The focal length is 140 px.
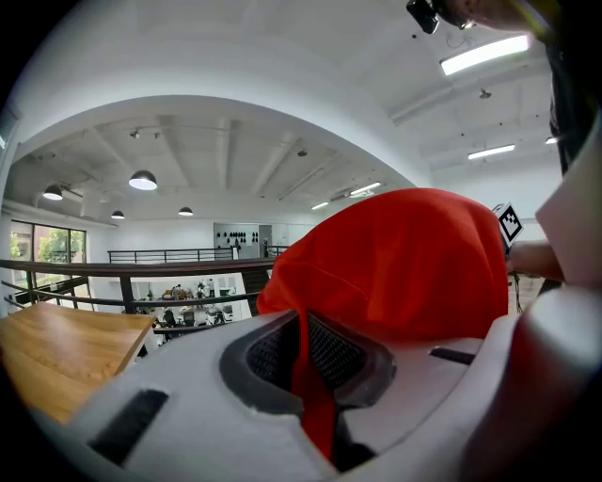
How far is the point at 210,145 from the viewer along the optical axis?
3.005 meters

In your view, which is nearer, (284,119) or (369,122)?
(284,119)

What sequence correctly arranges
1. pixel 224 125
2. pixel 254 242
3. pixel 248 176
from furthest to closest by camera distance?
pixel 254 242
pixel 248 176
pixel 224 125

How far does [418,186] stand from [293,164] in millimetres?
3575

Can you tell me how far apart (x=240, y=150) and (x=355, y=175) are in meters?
3.935

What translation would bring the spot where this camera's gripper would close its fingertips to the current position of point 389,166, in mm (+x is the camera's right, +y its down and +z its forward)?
(1335, -1172, 1675)

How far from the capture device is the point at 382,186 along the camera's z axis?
4.617 m

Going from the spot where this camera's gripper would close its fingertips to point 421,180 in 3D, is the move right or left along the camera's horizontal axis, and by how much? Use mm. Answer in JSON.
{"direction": "right", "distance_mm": 2889}

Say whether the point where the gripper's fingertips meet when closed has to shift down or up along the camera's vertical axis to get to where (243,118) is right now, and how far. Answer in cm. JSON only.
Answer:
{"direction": "up", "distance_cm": 111.8}

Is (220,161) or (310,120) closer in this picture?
(310,120)

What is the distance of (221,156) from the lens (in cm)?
359.0

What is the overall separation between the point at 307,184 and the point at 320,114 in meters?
4.517

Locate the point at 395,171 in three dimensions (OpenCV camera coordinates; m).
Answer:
(1.547, -1.120, 1.927)

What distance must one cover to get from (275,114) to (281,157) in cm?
312.2

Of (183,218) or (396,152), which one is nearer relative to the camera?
(396,152)

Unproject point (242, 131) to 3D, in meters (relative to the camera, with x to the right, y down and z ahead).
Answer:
(-1.360, -2.536, 2.673)

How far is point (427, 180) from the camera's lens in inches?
115.53

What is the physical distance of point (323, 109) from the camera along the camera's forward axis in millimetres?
1210

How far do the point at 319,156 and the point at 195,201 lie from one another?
17.280ft

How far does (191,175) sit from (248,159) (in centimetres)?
234.4

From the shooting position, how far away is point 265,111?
3.030 ft

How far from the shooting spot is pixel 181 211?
4185 mm

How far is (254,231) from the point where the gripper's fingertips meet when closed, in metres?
7.125

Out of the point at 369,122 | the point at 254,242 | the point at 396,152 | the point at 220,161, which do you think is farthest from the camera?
the point at 254,242

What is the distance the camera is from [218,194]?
5.570 m

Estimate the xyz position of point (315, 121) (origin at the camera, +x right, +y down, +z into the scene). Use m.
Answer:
(0.143, -1.144, 1.128)

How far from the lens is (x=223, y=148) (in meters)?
3.228
